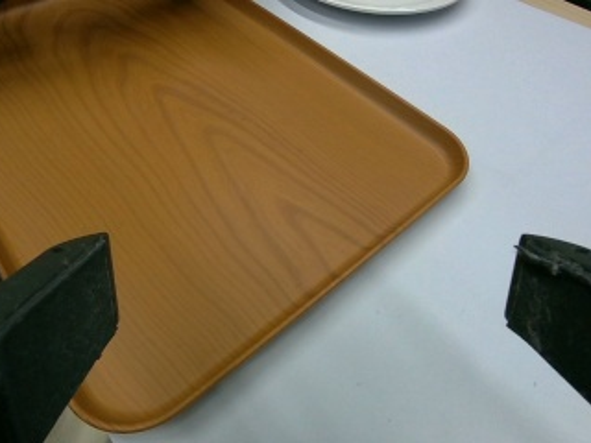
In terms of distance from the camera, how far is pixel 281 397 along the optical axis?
182mm

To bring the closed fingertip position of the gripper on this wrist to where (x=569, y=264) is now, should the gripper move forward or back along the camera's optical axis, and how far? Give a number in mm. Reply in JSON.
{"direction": "back", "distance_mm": 35}

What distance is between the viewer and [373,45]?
0.35 m

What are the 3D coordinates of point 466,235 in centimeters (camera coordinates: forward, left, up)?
(24.2, -10.0, -0.8)

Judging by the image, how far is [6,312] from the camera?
0.189 ft

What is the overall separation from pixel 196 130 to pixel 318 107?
0.293 ft

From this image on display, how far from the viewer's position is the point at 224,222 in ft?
0.75

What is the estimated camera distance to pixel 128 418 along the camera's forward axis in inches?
6.62

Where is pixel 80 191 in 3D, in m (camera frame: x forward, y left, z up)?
(0.235, 0.130, 0.019)

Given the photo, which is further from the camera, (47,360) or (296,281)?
(296,281)

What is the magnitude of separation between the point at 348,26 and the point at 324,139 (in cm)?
15.6

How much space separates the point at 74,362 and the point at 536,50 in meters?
0.43

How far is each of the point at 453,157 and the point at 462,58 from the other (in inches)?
5.23

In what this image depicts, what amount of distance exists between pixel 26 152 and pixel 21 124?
1.16 inches

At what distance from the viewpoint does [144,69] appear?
306 mm

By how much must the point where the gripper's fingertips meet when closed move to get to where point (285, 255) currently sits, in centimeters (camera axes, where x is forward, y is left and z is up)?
(10.8, 0.9, -1.2)

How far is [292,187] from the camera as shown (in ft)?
0.81

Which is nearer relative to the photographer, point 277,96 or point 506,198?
point 506,198

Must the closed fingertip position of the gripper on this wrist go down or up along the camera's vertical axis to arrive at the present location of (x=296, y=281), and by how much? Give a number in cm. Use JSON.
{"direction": "down", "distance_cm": 2.5}

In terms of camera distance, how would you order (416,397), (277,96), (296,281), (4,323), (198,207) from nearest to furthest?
1. (4,323)
2. (416,397)
3. (296,281)
4. (198,207)
5. (277,96)

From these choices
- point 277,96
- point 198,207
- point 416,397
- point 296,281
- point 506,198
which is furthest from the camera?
point 277,96

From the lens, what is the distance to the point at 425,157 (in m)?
0.27

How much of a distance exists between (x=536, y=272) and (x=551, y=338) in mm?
13

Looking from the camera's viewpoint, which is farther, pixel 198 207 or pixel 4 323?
pixel 198 207

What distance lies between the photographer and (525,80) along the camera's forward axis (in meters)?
0.34

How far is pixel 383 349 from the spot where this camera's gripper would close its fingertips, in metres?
0.11

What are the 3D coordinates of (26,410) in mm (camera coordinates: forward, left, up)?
(59, 41, -29)
